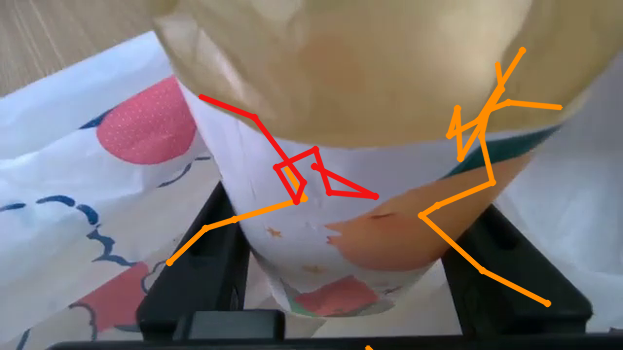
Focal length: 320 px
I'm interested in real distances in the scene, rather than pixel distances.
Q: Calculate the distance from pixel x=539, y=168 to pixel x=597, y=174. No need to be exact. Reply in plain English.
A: The actual distance between pixel x=539, y=168 and pixel x=597, y=174 is close to 23 millimetres.
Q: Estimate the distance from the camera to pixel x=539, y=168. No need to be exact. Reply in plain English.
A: The image puts pixel x=539, y=168 at a depth of 148 millimetres.
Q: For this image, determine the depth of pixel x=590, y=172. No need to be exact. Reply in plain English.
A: Measured from the camera, pixel x=590, y=172 is 143 millimetres away.
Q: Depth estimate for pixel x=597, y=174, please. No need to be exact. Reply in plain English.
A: The estimated depth of pixel x=597, y=174 from the camera is 142 millimetres.
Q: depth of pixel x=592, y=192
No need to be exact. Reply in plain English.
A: The estimated depth of pixel x=592, y=192 from the camera is 141 millimetres.
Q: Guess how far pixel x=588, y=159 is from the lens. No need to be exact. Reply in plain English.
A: From where the picture was taken, pixel x=588, y=159 is about 146 millimetres away.
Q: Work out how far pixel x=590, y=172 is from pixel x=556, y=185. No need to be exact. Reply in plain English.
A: The distance of pixel x=590, y=172 from pixel x=556, y=185 is about 15 millimetres.
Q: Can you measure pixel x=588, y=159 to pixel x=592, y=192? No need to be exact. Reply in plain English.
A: Measured in 3D, the distance from pixel x=588, y=159 to pixel x=592, y=192 is 15 millimetres.
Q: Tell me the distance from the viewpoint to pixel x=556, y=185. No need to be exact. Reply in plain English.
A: The camera sees pixel x=556, y=185 at a depth of 145 millimetres.
